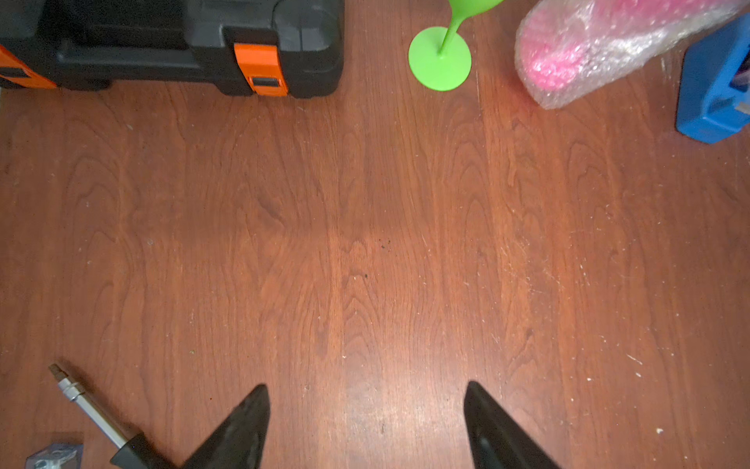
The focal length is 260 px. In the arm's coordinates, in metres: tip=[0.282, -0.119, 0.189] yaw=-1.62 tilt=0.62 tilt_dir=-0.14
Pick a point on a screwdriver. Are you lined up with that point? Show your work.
Screwdriver: pixel (93, 410)
Going straight down, the gripper lands at: (359, 318)
Gap right in the image ≈ -0.234 m
Gap up in the image ≈ -0.071 m
Image right, in the arm's axes = (cos(yaw), sin(yaw)) = (cos(-1.62), sin(-1.62)) = (-0.049, -0.999)
Image up, in the arm's axes = (-sin(yaw), cos(yaw)) = (0.999, -0.049)
Move = gap right × image right + gap up × image up = -0.234 × (-0.049, -0.999) + (-0.071) × (0.999, -0.049) = (-0.059, 0.237) m
Target = tip + move = (0.282, -0.119) + (-0.059, 0.237) = (0.223, 0.118) m
Distance to move = √((-0.059)² + 0.237²) = 0.244 m
Lined up (within 0.02 m)? 0.244 ≥ 0.02, so no
